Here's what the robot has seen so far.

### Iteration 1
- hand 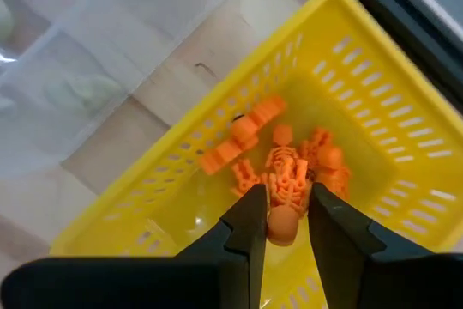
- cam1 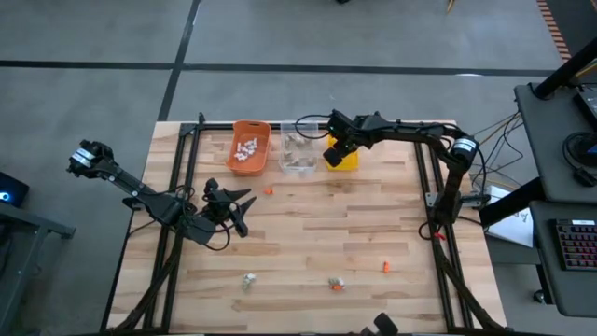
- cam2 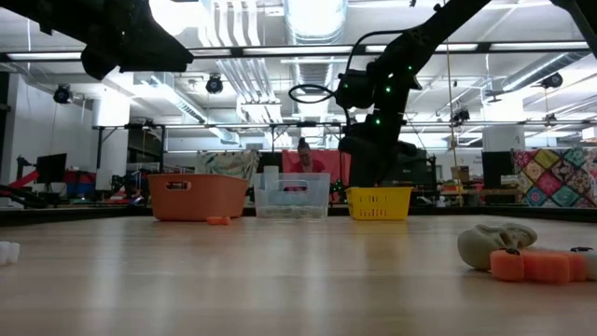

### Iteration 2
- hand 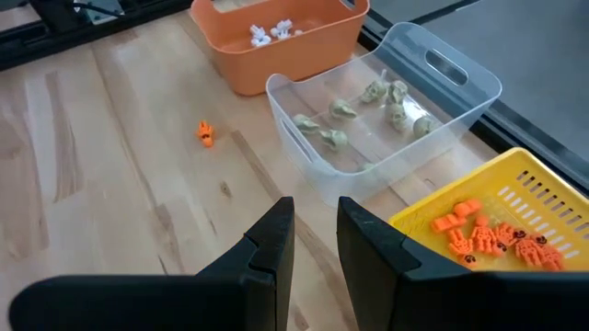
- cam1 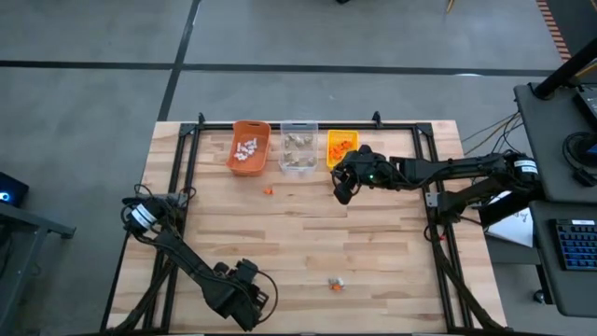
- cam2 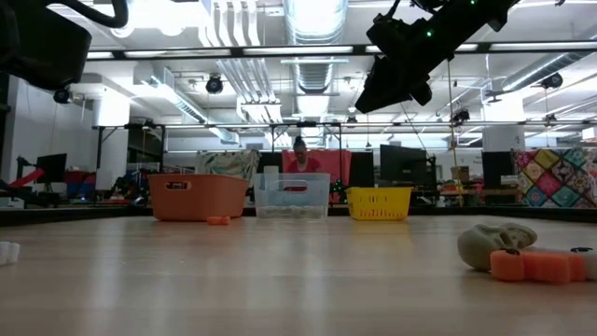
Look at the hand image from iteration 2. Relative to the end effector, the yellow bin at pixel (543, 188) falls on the right.
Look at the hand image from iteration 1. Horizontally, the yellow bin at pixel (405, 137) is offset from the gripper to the right.
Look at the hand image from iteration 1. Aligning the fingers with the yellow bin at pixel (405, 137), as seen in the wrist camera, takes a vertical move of 12 millimetres up.
